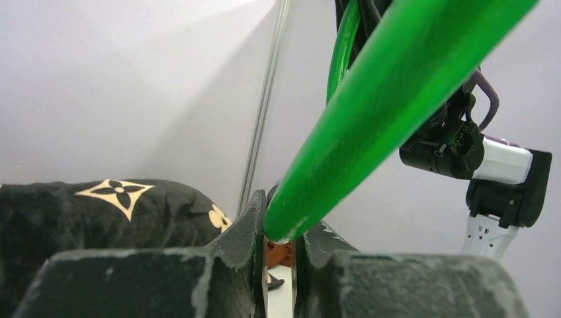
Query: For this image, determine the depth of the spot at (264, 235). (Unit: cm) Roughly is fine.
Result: 9
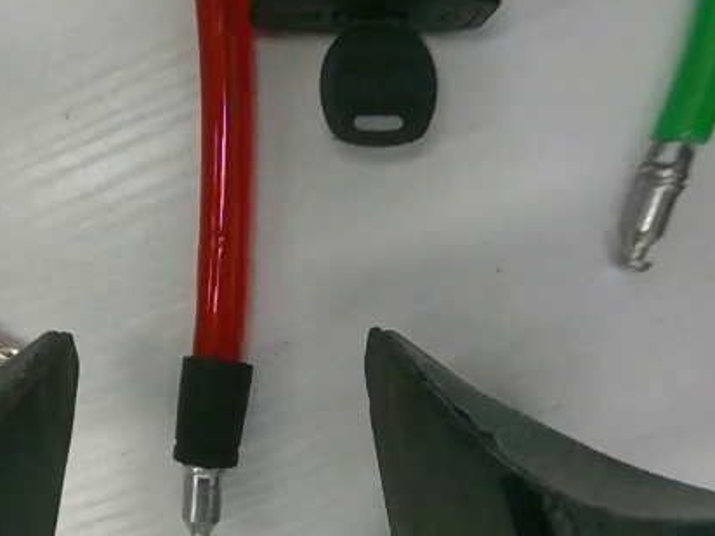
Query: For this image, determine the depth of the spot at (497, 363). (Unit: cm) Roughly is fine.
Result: 20
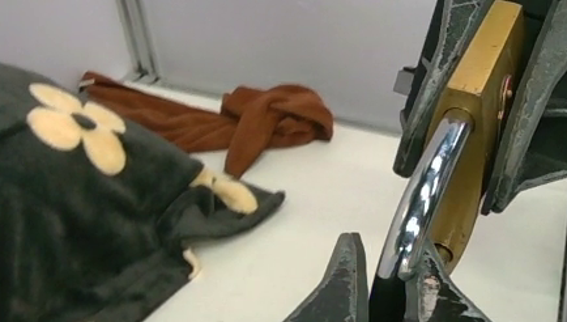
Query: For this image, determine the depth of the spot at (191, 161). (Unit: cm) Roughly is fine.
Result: 68
